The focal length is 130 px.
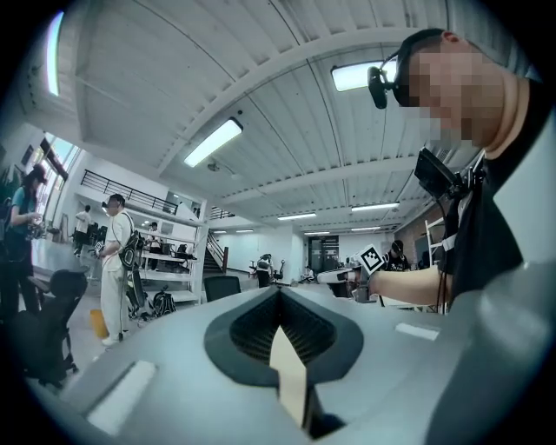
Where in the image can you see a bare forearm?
(408,284)

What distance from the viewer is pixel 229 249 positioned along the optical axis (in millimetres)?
6267

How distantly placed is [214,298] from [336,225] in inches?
209.42

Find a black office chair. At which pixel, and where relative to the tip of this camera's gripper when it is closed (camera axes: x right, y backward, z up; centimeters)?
(221, 286), offset (-63.7, -124.2, -70.1)

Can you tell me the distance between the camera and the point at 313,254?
5.671m

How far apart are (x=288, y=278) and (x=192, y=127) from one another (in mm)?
5365

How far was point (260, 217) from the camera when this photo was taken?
5167 mm

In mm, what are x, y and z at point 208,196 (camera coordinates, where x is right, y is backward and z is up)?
(-1912, -3427, 682)

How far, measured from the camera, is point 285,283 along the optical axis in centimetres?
501.9

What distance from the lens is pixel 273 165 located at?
2.306 m

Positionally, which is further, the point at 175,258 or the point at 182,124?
the point at 175,258

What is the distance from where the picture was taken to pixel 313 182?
8.072 feet

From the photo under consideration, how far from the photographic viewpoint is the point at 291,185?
2.664 m

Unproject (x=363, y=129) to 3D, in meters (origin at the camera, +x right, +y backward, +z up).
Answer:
(1.148, -1.329, 1.217)

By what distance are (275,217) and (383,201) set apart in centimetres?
364.2

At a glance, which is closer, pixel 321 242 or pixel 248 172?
pixel 248 172

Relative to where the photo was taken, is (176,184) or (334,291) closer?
(334,291)

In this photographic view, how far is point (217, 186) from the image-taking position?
3.132 meters

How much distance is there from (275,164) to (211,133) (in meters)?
1.266
